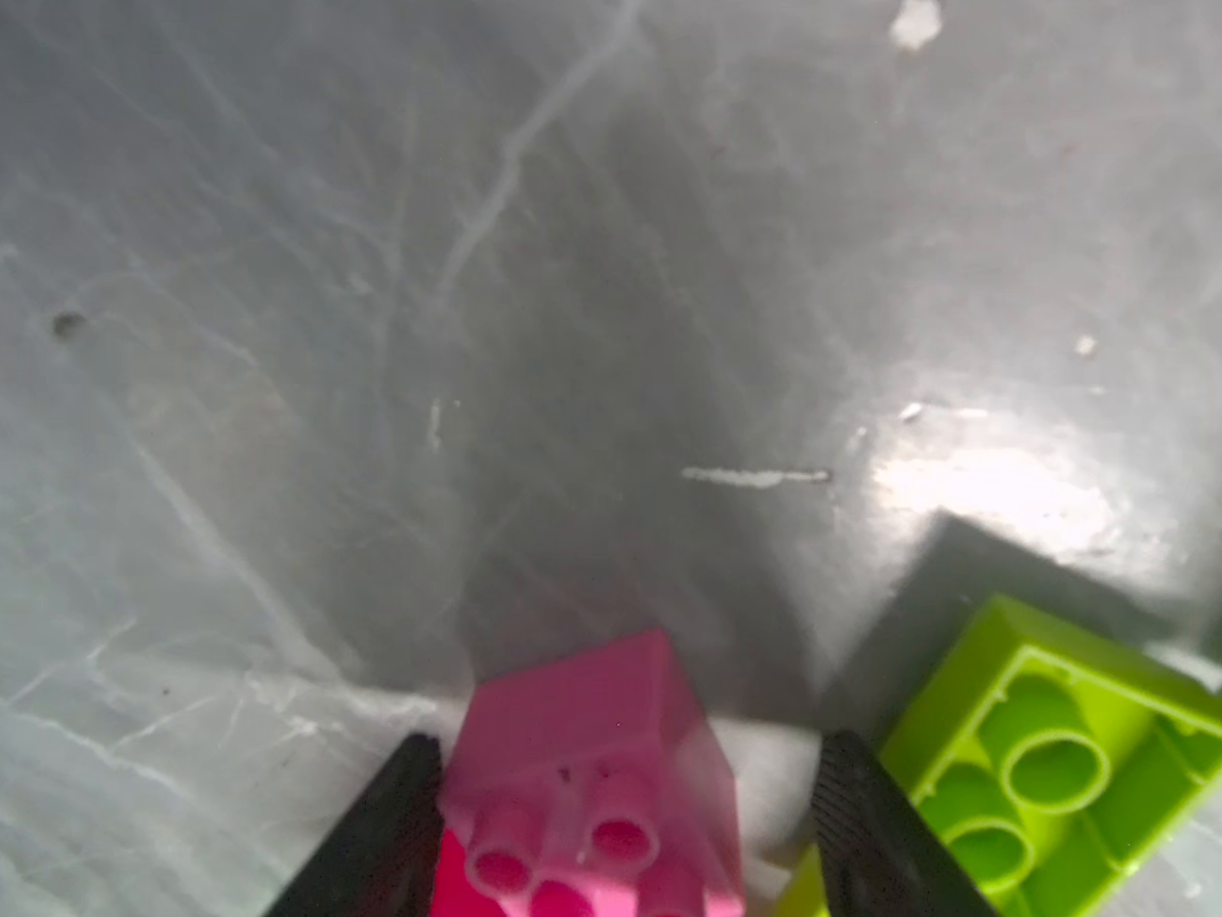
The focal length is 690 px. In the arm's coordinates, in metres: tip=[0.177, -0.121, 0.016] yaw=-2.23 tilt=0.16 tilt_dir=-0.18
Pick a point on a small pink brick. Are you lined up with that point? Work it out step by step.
Small pink brick: pixel (583, 711)
Going straight down, the gripper lands at: (633, 778)
Offset right in the picture ≈ -0.006 m
Offset up in the picture ≈ 0.012 m
Picture right, in the arm's axes = (cos(yaw), sin(yaw)) = (cos(-2.23), sin(-2.23)) = (-0.612, -0.790)
Picture up, in the arm's axes = (-sin(yaw), cos(yaw)) = (0.790, -0.612)
Move = offset right * picture right + offset up * picture up = -0.006 * (-0.612, -0.790) + 0.012 * (0.790, -0.612) = (0.013, -0.003) m
Goal = tip + move = (0.177, -0.121) + (0.013, -0.003) = (0.190, -0.124) m
Distance to move = sqrt(0.013^2 + (-0.003)^2) = 0.013 m
Lined up (within 0.02 m)? 0.013 < 0.02, so yes
